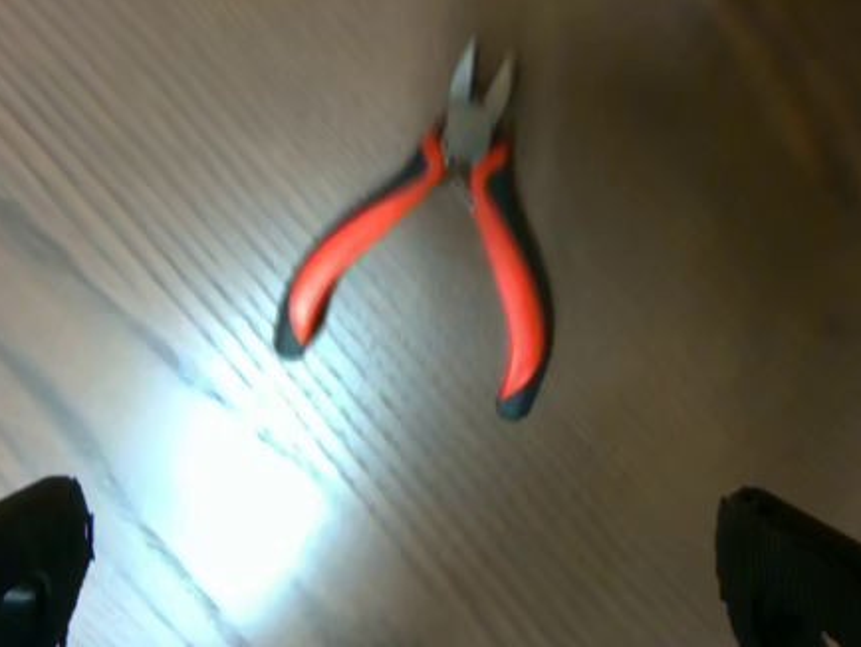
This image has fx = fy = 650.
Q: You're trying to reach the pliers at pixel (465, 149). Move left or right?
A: Right
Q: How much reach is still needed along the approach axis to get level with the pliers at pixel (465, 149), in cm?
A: 11.6 cm
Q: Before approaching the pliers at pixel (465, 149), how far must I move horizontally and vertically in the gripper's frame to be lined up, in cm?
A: 1.8 cm to the right, then 2.7 cm up
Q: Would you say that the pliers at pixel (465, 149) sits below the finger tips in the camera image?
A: No
